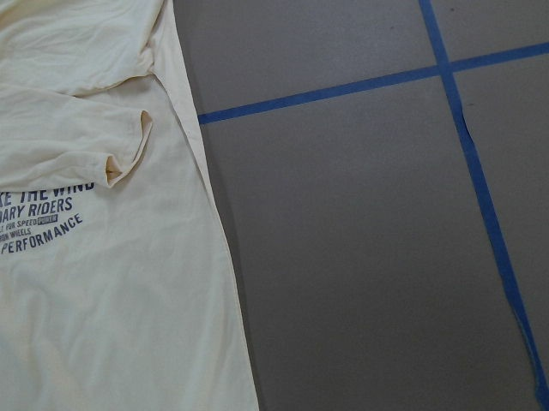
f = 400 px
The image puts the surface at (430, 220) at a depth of 12.1 in.
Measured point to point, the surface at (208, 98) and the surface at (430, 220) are 8.7 in apart.
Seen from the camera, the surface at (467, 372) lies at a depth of 10.8 in.
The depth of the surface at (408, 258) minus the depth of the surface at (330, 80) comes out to -2.0 in.
